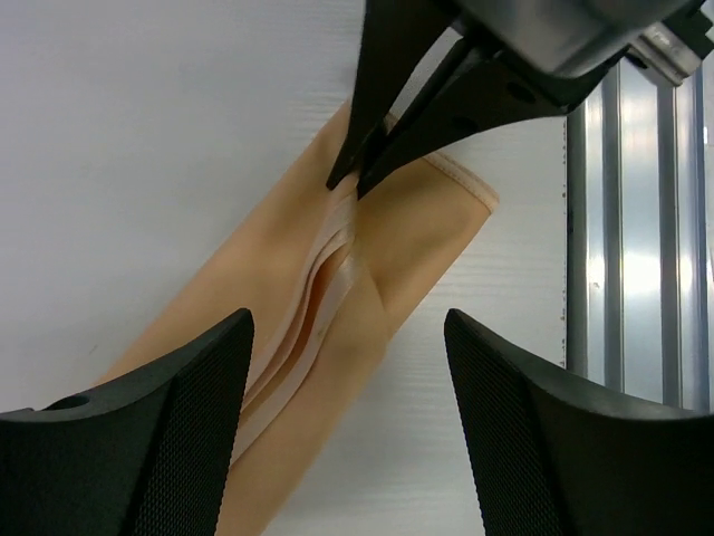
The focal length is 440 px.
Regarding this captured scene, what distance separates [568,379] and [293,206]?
14.1 centimetres

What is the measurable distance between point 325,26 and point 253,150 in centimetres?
7.1

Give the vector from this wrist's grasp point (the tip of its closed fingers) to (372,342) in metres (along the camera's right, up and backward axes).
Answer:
(0.009, -0.013, -0.044)

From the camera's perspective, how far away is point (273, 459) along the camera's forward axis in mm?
189

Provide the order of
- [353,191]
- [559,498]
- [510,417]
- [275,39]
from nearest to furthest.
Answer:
[559,498]
[510,417]
[353,191]
[275,39]

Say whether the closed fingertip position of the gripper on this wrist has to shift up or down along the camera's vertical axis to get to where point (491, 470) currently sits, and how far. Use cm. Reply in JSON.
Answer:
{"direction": "down", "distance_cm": 2.9}

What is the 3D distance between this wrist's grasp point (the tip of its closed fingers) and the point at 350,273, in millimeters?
42

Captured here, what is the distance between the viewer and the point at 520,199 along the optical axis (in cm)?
21.4

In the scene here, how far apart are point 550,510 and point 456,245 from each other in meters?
0.141

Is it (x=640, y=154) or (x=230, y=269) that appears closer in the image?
(x=230, y=269)

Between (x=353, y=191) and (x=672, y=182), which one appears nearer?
(x=353, y=191)

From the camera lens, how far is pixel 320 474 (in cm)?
19.9

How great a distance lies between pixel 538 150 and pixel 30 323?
9.90 inches

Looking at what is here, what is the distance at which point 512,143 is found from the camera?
21.6 cm

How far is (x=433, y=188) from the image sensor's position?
0.677ft

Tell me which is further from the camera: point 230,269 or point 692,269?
point 692,269

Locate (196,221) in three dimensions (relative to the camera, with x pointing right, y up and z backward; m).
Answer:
(-0.074, 0.023, -0.202)

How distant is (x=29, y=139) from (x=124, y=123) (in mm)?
43

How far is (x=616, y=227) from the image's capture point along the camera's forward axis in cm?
21.6

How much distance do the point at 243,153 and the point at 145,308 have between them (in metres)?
0.084

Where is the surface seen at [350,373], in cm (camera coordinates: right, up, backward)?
(-0.3, -4.5, -19.3)

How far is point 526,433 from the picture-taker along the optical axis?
0.082m

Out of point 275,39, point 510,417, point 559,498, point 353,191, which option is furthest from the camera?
point 275,39

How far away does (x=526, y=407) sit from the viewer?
82 mm

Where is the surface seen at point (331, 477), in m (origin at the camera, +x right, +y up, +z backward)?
(-0.012, -0.094, -0.199)

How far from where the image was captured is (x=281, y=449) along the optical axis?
190mm

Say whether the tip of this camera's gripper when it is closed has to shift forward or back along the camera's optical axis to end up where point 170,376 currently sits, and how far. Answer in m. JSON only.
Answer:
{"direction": "back", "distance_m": 0.059}
